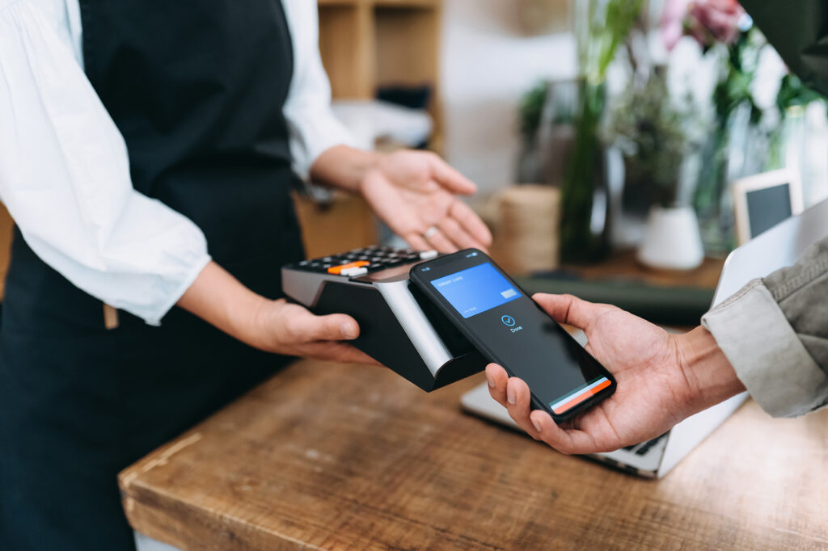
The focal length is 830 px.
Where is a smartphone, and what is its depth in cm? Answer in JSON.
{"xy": [514, 332], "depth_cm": 58.5}
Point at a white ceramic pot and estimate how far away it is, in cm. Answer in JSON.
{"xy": [671, 239], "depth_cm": 129.5}
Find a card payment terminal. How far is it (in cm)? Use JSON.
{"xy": [386, 312], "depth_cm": 58.0}
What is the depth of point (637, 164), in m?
1.344
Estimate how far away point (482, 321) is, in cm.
57.9
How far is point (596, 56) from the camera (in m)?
1.384
